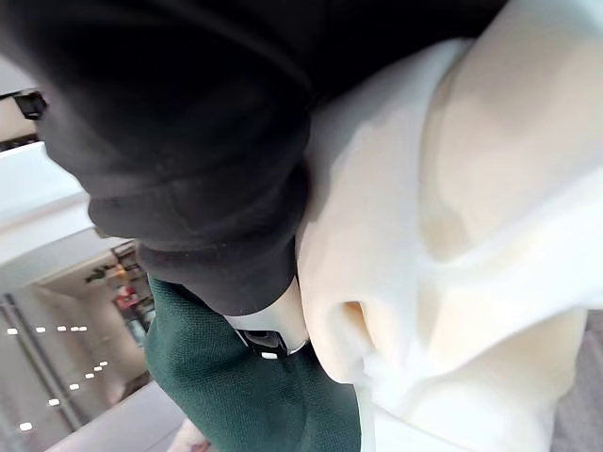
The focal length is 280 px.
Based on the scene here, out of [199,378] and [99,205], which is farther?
[199,378]

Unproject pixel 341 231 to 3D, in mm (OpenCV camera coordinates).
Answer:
(11, -1, 68)

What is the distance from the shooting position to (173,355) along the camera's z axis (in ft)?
0.300

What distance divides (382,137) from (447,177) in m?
0.017

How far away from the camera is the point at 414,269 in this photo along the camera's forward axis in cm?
6.9

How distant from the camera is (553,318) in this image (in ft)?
0.261

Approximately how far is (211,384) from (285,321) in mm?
34

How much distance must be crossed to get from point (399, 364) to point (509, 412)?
0.049m

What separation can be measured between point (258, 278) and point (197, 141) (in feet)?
0.122

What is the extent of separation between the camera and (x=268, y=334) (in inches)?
3.56

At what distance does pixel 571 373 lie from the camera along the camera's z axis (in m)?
0.086

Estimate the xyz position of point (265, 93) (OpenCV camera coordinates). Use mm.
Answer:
(-5, -26, 52)

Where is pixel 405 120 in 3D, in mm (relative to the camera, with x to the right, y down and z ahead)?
(23, -24, 58)

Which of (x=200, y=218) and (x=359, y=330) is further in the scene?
(x=359, y=330)

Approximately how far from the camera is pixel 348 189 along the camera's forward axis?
6.4 centimetres

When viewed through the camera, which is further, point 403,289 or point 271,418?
point 271,418

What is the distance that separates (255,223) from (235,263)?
11 millimetres

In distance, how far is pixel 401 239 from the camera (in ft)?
0.215

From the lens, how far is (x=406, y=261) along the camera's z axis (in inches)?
2.65

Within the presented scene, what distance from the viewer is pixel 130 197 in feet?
0.191
